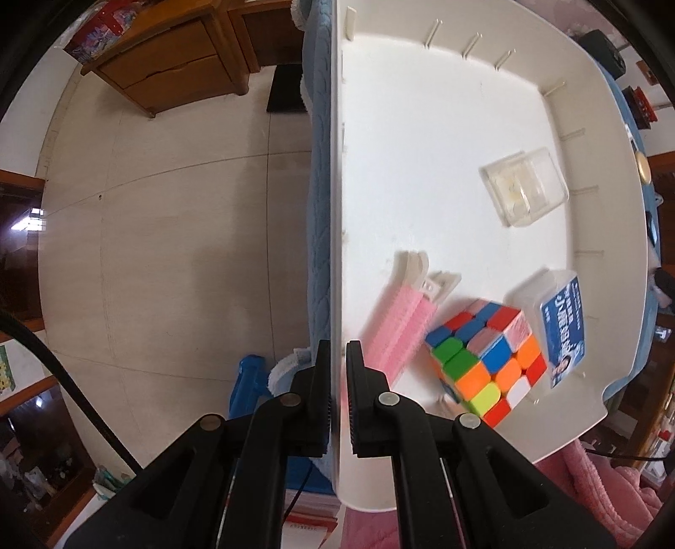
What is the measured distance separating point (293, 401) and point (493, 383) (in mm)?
143

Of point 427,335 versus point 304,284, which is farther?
point 304,284

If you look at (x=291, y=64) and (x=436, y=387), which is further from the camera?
(x=291, y=64)

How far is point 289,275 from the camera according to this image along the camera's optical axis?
988mm

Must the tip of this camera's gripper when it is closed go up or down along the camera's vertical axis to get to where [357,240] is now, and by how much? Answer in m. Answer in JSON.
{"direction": "up", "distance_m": 0.066}

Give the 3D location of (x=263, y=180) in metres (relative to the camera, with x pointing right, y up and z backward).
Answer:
(-0.298, 0.405, -0.947)

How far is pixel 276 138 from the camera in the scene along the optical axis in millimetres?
935

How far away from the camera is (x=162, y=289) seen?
94.9 centimetres

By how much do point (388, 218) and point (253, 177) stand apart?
0.92m

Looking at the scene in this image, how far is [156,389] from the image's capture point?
986 millimetres

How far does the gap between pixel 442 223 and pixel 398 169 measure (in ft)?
0.18

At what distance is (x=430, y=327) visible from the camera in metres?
0.20

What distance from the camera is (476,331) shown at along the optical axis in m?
0.17

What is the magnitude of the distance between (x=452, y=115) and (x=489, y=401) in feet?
0.78

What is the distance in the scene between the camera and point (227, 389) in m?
1.01

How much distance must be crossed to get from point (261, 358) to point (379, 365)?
3.061 feet

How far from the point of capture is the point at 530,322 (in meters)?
0.18

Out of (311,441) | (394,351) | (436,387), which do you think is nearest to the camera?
(311,441)

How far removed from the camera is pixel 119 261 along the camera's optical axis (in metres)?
0.92

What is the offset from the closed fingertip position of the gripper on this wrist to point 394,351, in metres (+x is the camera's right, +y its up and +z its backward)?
(0.040, -0.014, -0.047)

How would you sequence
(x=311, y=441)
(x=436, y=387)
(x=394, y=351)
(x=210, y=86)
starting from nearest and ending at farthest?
(x=311, y=441) < (x=394, y=351) < (x=436, y=387) < (x=210, y=86)

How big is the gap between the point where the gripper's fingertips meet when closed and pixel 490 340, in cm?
10.1

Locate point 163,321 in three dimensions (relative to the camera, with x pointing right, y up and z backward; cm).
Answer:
(-78.7, -17.3, -96.2)

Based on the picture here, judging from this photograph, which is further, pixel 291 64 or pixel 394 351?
pixel 291 64

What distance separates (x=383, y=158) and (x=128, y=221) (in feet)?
4.18

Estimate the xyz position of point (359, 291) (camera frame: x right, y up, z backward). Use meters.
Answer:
(0.015, -0.006, -0.192)

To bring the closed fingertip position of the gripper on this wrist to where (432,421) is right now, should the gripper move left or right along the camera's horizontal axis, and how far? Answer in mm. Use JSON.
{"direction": "right", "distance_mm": 31}
